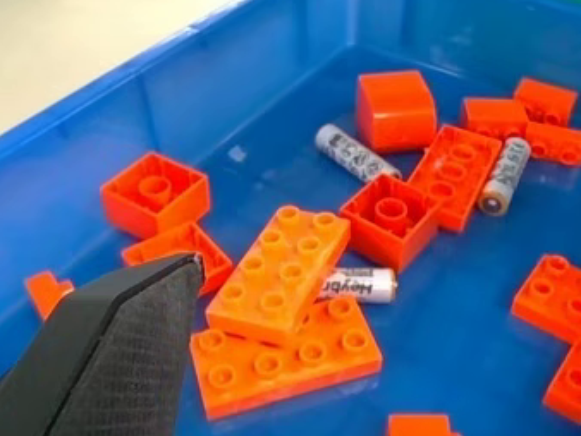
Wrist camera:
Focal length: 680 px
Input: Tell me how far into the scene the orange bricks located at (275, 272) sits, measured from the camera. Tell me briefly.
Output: Measured from the camera, the orange bricks located at (275, 272) is 9.2 in away.
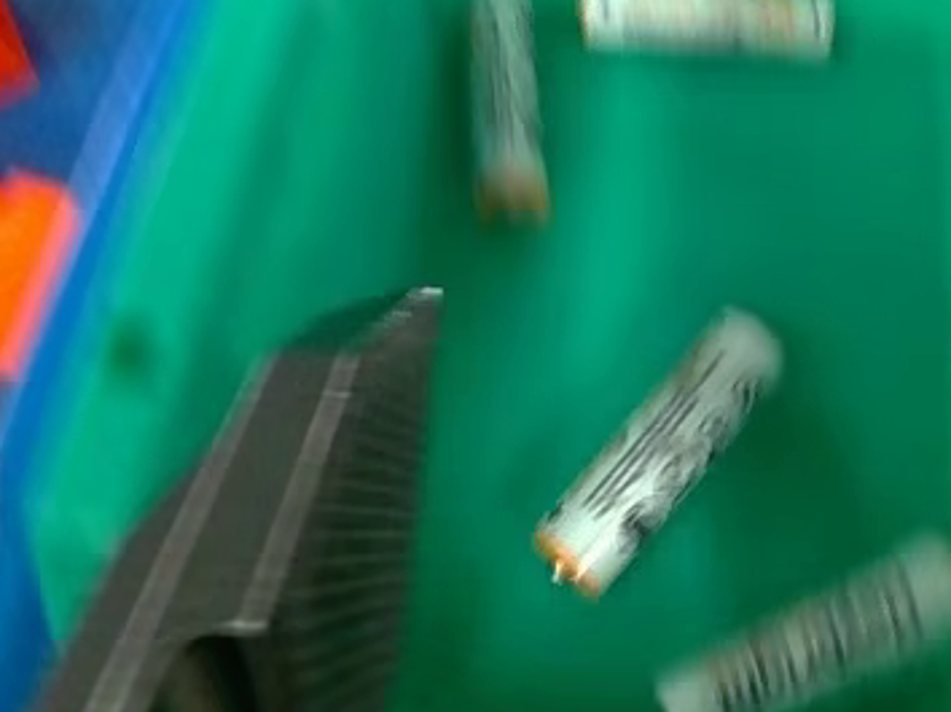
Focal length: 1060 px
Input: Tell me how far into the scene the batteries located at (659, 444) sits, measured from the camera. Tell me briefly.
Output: Measured from the camera, the batteries located at (659, 444) is 7.7 in away.
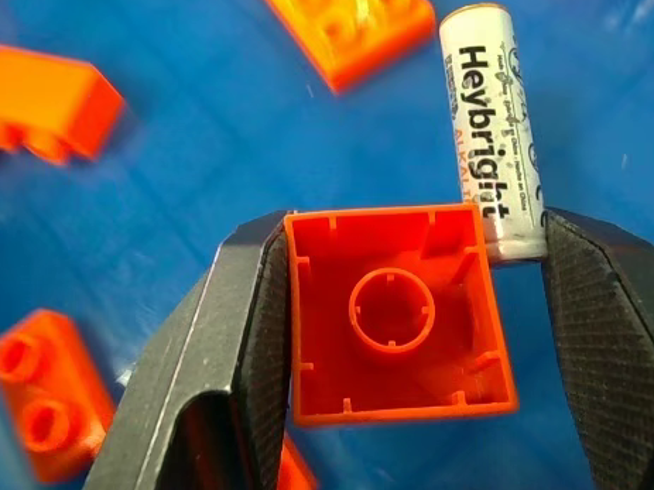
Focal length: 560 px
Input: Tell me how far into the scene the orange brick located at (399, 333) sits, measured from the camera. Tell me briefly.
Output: Measured from the camera, the orange brick located at (399, 333) is 3.8 in away.
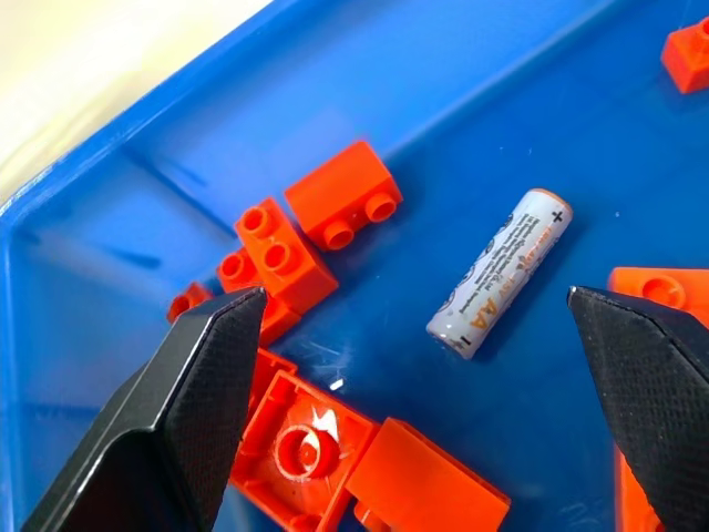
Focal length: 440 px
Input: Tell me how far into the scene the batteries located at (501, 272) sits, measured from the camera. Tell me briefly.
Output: Measured from the camera, the batteries located at (501, 272) is 5.0 in away.
